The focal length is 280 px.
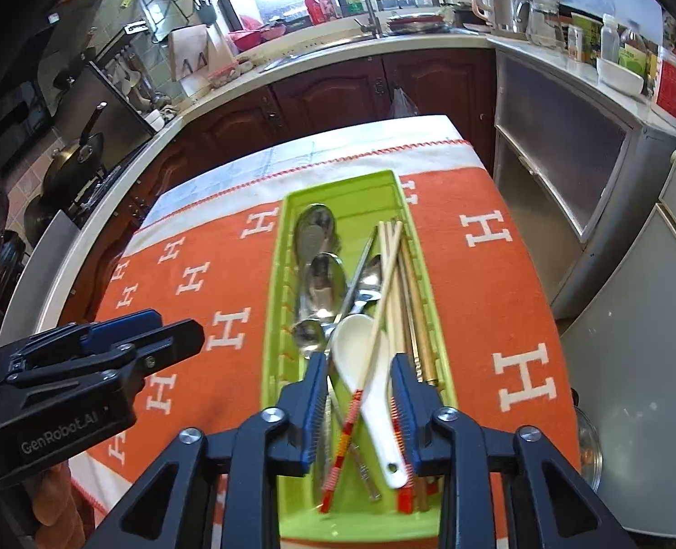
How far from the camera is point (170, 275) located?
0.341 metres

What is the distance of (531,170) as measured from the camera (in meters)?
0.581

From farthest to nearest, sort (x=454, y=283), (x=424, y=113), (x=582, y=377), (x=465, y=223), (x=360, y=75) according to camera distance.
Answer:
(x=424, y=113)
(x=360, y=75)
(x=582, y=377)
(x=465, y=223)
(x=454, y=283)

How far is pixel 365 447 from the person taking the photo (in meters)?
0.160

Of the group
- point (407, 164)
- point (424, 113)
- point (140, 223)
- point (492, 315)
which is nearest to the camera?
point (492, 315)

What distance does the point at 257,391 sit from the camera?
0.687ft

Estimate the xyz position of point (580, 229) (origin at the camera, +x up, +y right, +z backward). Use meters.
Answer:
(0.111, 0.533, -0.436)

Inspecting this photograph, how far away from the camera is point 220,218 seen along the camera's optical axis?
1.250 ft

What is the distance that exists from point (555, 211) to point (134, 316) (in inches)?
32.30

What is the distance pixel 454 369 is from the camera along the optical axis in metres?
0.178

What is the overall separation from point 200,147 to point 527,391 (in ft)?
3.774

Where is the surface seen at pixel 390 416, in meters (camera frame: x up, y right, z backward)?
(-0.090, 0.033, -0.159)

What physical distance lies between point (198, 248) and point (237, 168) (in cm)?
21.2

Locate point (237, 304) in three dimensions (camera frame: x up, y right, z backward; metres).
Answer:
(-0.029, -0.103, -0.270)

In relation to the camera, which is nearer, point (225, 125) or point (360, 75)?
point (360, 75)

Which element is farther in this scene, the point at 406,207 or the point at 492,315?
the point at 406,207

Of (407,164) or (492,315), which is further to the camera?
(407,164)

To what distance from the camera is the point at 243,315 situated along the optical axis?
25.9cm

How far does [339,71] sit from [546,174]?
68.3 cm

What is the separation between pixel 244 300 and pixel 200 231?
180 millimetres

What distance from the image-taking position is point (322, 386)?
3.96 inches

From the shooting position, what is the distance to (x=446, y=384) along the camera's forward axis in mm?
132

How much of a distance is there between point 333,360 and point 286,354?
0.036 metres
